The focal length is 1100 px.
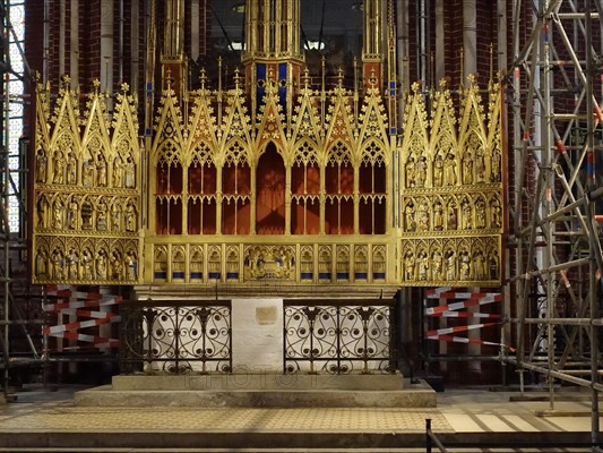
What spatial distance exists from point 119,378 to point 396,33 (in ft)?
26.2

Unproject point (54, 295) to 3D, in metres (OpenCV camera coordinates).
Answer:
(-3.57, 0.99, 15.95)

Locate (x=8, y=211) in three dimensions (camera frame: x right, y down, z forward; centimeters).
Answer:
(-484, -25, 1821)

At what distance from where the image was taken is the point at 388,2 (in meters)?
15.4

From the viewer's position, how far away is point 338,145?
13870 mm

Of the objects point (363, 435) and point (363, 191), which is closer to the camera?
point (363, 435)

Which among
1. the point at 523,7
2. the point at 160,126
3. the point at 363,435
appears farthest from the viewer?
the point at 523,7

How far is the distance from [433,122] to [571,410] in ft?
12.5

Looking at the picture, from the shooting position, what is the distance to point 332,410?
39.0ft

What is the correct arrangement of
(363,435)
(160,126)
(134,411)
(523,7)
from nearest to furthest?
(363,435)
(134,411)
(160,126)
(523,7)

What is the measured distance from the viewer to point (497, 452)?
939cm

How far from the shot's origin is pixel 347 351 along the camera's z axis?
1273 centimetres

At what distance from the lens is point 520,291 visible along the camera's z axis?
13.1 m

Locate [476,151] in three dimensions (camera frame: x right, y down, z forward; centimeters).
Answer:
(210, -90, 1321)

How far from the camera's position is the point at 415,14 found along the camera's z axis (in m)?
17.8

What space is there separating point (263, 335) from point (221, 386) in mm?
890

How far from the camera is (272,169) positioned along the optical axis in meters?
14.2

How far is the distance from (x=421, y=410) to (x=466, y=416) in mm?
514

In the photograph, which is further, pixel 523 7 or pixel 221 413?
pixel 523 7

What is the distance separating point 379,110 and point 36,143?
13.7 feet

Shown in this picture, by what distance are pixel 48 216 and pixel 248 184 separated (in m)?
2.57

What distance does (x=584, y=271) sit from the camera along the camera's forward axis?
1634cm
